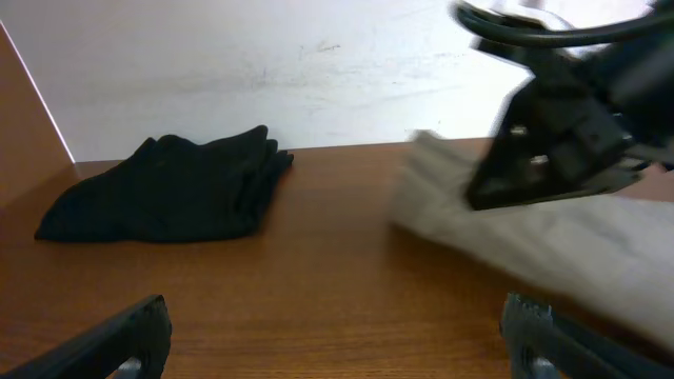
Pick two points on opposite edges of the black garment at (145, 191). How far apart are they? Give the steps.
Real span ≈ 30.4 cm
Endpoints: (57, 200), (278, 179)
Span in pixels = sqrt((278 - 57)^2 + (200 - 179)^2) = 222 px
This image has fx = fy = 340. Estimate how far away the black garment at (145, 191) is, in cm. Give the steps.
Depth = focal length * real span / span in pixels = 340 * 30.4 / 222 = 46.6 cm
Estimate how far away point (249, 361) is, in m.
0.271
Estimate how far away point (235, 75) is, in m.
0.575
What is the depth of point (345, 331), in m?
0.289
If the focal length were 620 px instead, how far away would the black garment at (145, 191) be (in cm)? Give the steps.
Depth = focal length * real span / span in pixels = 620 * 30.4 / 222 = 84.9 cm
